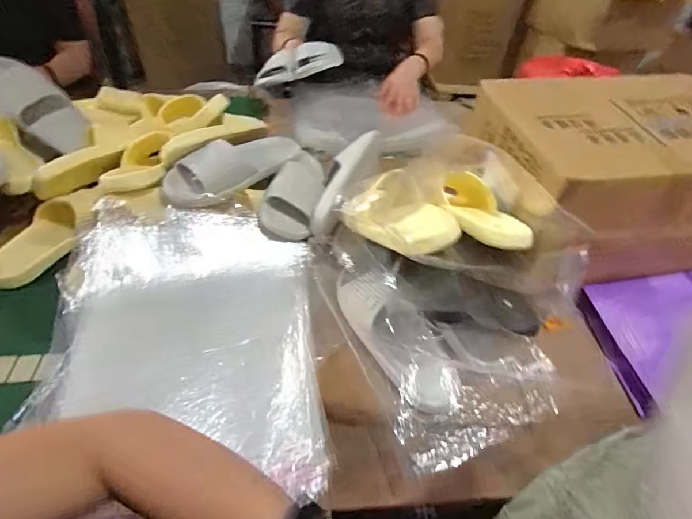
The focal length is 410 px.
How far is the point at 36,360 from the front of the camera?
54.6 cm

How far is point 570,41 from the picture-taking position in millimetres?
1824

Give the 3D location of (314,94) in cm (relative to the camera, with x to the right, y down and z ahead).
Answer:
(-8.0, -42.3, 106.1)

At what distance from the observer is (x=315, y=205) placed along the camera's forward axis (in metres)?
0.708

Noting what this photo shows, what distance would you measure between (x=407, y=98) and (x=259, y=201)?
0.535 m

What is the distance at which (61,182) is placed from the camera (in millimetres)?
689

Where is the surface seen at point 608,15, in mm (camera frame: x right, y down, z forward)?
(1063, -988, 1674)

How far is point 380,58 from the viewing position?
3.928 feet

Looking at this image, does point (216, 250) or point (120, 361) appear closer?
point (120, 361)

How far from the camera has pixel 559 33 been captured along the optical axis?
1.844 m

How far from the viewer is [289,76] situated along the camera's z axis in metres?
0.936

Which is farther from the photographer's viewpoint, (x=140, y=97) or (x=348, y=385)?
(x=140, y=97)

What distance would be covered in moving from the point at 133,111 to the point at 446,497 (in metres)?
0.935

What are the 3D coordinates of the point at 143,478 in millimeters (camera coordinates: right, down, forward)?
(-145, 157, 297)

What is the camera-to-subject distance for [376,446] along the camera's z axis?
1.680ft

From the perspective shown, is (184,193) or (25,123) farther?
(25,123)

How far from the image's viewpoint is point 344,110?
1.033 meters

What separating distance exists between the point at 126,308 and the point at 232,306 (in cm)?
13.8

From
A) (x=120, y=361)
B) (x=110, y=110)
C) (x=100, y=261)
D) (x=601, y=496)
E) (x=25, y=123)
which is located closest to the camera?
(x=601, y=496)

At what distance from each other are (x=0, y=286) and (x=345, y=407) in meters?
0.537

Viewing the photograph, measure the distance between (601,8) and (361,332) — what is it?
187.3 cm

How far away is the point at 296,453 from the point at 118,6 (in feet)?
7.592

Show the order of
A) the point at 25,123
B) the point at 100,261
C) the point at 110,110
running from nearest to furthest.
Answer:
the point at 100,261, the point at 25,123, the point at 110,110
